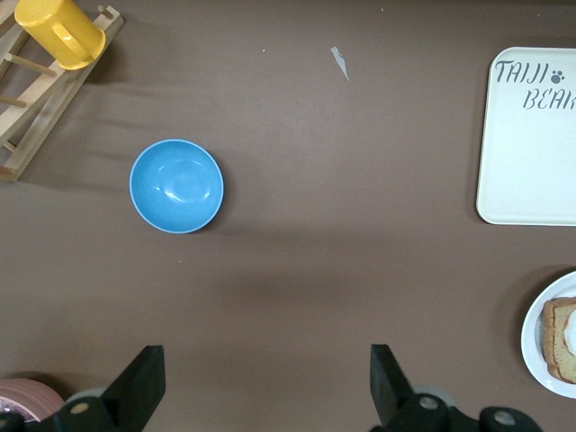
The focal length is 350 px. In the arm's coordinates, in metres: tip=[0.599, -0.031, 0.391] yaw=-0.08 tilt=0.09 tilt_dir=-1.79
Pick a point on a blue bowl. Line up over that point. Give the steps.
Blue bowl: at (176, 184)
Where the gripper would land: (287, 215)
Offset right in the picture ≈ -0.169 m
Offset up in the picture ≈ 0.054 m
Picture right, in the arm's axes = (cos(yaw), sin(yaw)) = (cos(-0.08), sin(-0.08)) = (0.997, -0.080)
Picture up, in the arm's axes = (-sin(yaw), cos(yaw)) = (0.080, 0.997)
Move = offset right * picture right + offset up * picture up = -0.169 * (0.997, -0.080) + 0.054 * (0.080, 0.997) = (-0.164, 0.067) m
Goal = tip + move = (0.599, -0.031) + (-0.164, 0.067) = (0.435, 0.036) m
Length of the move = sqrt((-0.164)^2 + 0.067^2) = 0.177 m
Lined up to begin with (within 0.02 m)? 0.177 >= 0.02, so no
